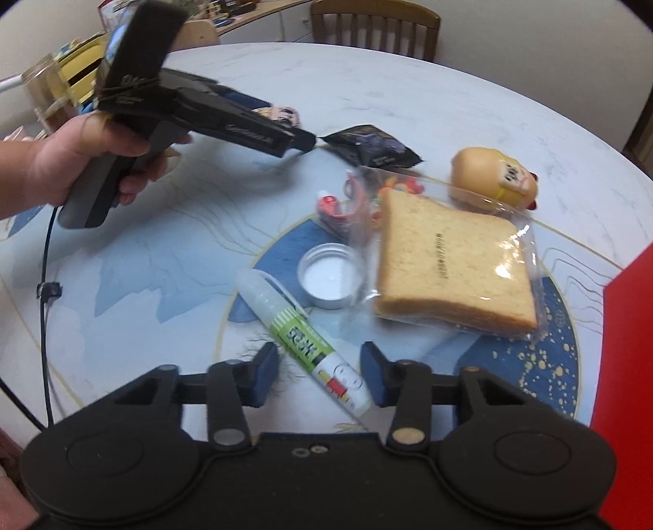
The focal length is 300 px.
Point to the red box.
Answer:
[629, 367]

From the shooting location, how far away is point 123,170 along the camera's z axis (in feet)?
0.591

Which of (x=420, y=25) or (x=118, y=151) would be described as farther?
(x=420, y=25)

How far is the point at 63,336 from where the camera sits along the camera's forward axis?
0.575 ft

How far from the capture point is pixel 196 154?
265mm

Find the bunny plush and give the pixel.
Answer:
(282, 115)

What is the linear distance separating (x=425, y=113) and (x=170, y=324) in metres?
0.316

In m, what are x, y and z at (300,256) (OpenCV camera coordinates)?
(-0.013, -0.015, 0.198)

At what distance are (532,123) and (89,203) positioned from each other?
18.95 inches

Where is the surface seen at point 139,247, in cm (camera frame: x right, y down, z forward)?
(-14.5, -2.5, 21.2)

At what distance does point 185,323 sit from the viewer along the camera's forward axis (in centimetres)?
17.9

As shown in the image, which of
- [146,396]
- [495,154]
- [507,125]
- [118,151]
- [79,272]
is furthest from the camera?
[507,125]

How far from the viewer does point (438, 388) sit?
85 millimetres

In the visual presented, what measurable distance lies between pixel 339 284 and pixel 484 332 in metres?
0.092

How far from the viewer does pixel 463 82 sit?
0.330 metres

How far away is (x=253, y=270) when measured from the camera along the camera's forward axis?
0.610ft

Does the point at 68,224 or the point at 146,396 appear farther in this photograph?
the point at 68,224

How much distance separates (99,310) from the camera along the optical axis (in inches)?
7.30

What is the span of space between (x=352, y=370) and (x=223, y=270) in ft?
0.355
